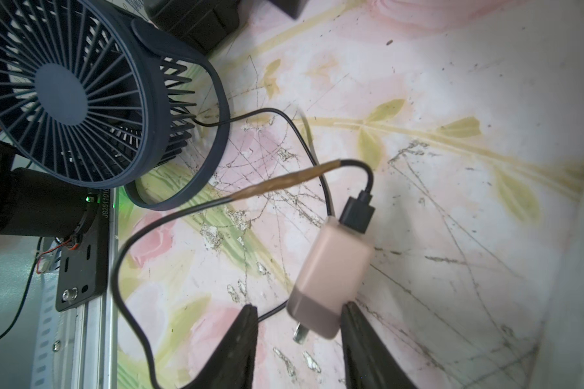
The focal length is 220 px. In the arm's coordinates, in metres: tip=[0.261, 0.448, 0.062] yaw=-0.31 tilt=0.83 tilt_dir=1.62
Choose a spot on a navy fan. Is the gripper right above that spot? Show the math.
Navy fan: pixel (65, 87)
Spot straight below the gripper: (297, 316)
Offset right in the picture ~ -0.156 m
Offset up in the picture ~ 0.126 m
Picture right, in the arm's axes = (cos(yaw), sin(yaw)) = (cos(-0.31), sin(-0.31)) = (0.952, -0.305)
Picture up, in the arm's axes = (-sin(yaw), cos(yaw)) = (0.305, 0.952)
Move = offset right * picture right + offset up * picture up = -0.156 * (0.952, -0.305) + 0.126 * (0.305, 0.952) = (-0.110, 0.168) m
Target = tip + move = (0.261, 0.448) + (-0.110, 0.168) = (0.151, 0.616) m
Distance to move = sqrt((-0.110)**2 + 0.168**2) = 0.201 m
Lined up (within 0.02 m)? 0.201 >= 0.02, so no
